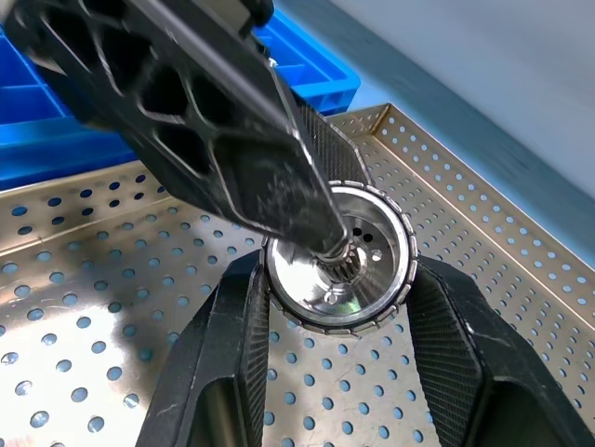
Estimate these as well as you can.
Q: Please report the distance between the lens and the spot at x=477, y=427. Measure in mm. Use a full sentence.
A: The camera is separated from the spot at x=477, y=427 by 61 millimetres.
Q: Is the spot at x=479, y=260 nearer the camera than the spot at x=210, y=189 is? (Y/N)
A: N.
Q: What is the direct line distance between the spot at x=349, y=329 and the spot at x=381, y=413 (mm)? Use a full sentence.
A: The 3D distance between the spot at x=349, y=329 and the spot at x=381, y=413 comes to 143 millimetres.
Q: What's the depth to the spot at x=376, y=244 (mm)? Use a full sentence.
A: The range from the camera to the spot at x=376, y=244 is 86 millimetres.
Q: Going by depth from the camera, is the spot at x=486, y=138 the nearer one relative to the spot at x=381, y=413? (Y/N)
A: N.
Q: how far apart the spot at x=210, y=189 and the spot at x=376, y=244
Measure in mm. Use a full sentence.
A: The direct distance between the spot at x=210, y=189 and the spot at x=376, y=244 works out to 40 millimetres.
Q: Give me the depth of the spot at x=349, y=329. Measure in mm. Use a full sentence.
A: The distance between the lens and the spot at x=349, y=329 is 80 millimetres.
